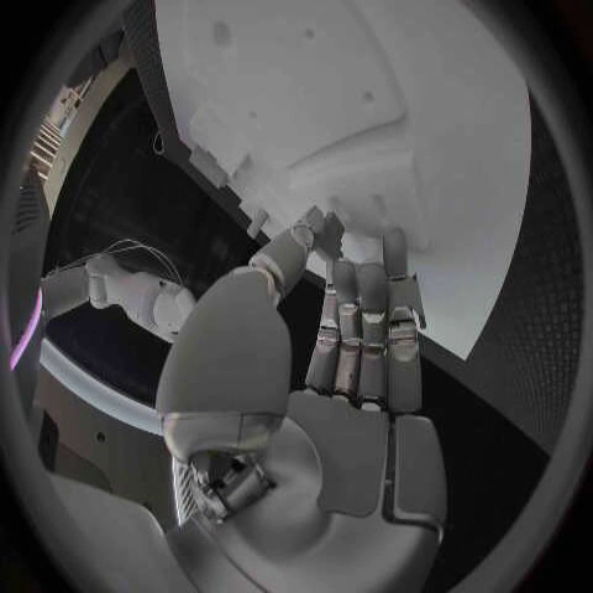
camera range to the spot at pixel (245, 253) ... 29.9 inches.
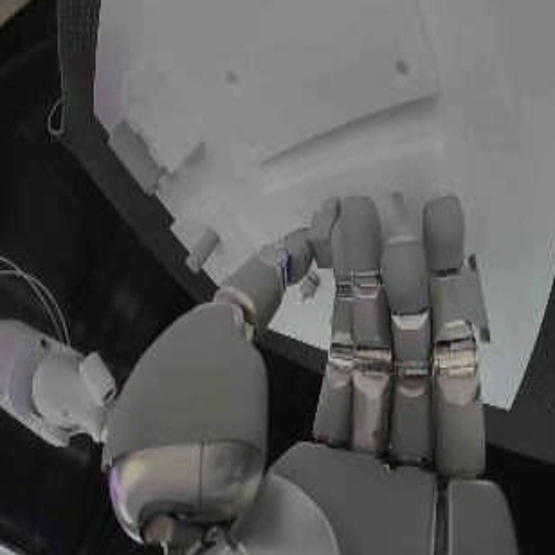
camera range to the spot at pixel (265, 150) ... 5.4 inches.
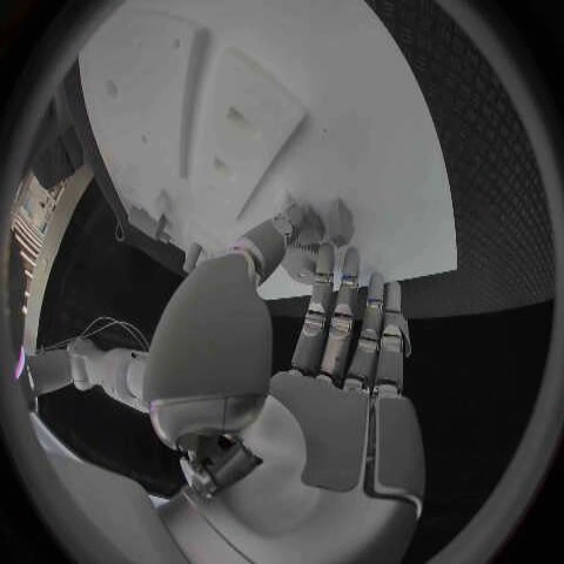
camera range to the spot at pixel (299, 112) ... 2.5 inches.
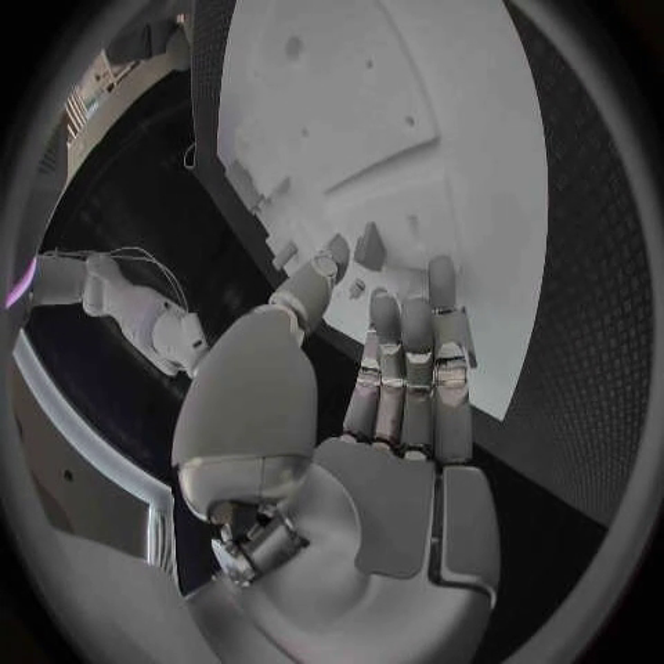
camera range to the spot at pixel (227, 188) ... 13.9 inches.
